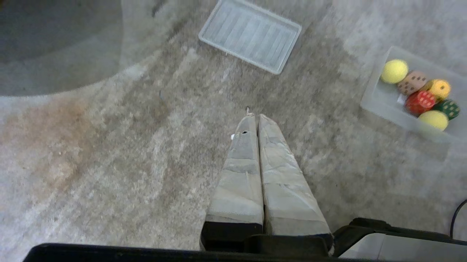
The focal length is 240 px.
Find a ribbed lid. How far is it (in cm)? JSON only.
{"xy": [251, 34], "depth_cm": 72.2}
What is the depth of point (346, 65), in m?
0.71
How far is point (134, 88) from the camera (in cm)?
67.5
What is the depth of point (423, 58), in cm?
72.8
